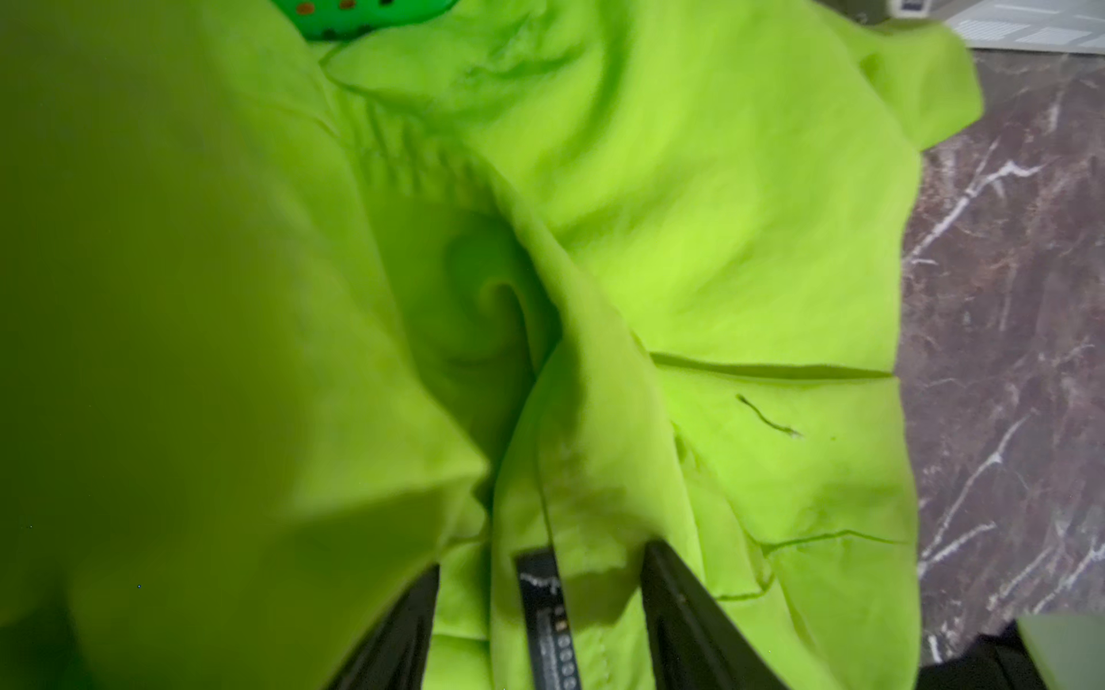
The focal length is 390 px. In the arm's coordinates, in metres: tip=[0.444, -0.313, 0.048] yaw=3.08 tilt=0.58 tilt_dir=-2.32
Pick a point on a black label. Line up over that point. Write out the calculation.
Black label: pixel (541, 616)
Going straight down, the gripper lands at: (543, 562)
Error right in the image ≈ -0.002 m
Error up in the image ≈ -0.009 m
Image right, in the arm's axes = (cos(yaw), sin(yaw)) = (cos(3.08), sin(3.08)) = (-0.998, 0.062)
Image up, in the arm's axes = (-sin(yaw), cos(yaw)) = (-0.062, -0.998)
Move = error right · image right + error up · image up = -0.002 · (-0.998, 0.062) + (-0.009) · (-0.062, -0.998) = (0.003, 0.009) m
Goal = tip + move = (0.444, -0.313) + (0.003, 0.009) = (0.447, -0.304) m
Length of the move = √(0.003² + 0.009²) = 0.009 m
Lined up already (within 0.02 m)? 0.009 < 0.02, so yes
